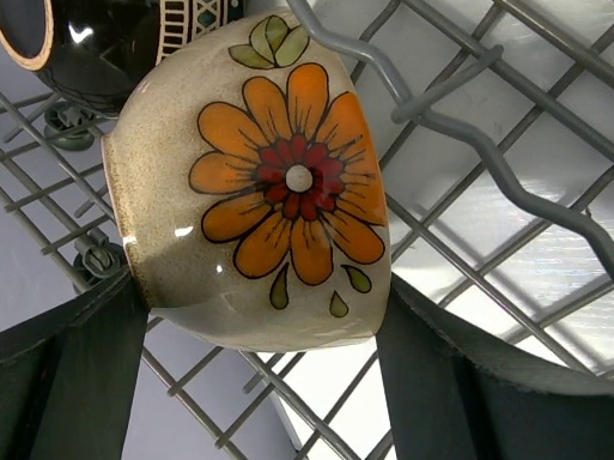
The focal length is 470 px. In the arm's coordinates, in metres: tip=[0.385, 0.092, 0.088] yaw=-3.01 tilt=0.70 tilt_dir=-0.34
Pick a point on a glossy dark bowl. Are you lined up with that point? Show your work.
Glossy dark bowl: pixel (90, 7)
Going straight down, the gripper lands at: (265, 276)
Error right in the image ~ -0.077 m
Error up in the image ~ 0.071 m
Image right, in the arm's axes = (cos(yaw), sin(yaw)) = (cos(-3.01), sin(-3.01)) = (-0.991, -0.131)
Image up, in the arm's axes = (-sin(yaw), cos(yaw)) = (0.131, -0.991)
Move = error right * image right + error up * image up = -0.077 * (-0.991, -0.131) + 0.071 * (0.131, -0.991) = (0.086, -0.060) m
Target = tip + move = (0.385, 0.092) + (0.086, -0.060) = (0.471, 0.032) m
Length of the move = sqrt(0.086**2 + (-0.060)**2) = 0.105 m
Lined up (within 0.02 m)? 0.105 >= 0.02, so no
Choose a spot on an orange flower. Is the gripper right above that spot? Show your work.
Orange flower: pixel (292, 161)
Going straight down, the gripper lands at: (265, 276)
Error right in the image ~ 0.013 m
Error up in the image ~ 0.047 m
Image right, in the arm's axes = (cos(yaw), sin(yaw)) = (cos(-3.01), sin(-3.01)) = (-0.991, -0.131)
Image up, in the arm's axes = (-sin(yaw), cos(yaw)) = (0.131, -0.991)
Move = error right * image right + error up * image up = 0.013 * (-0.991, -0.131) + 0.047 * (0.131, -0.991) = (-0.007, -0.048) m
Target = tip + move = (0.385, 0.092) + (-0.007, -0.048) = (0.378, 0.044) m
Length of the move = sqrt((-0.007)**2 + (-0.048)**2) = 0.049 m
Lined up (within 0.02 m)? 0.049 >= 0.02, so no
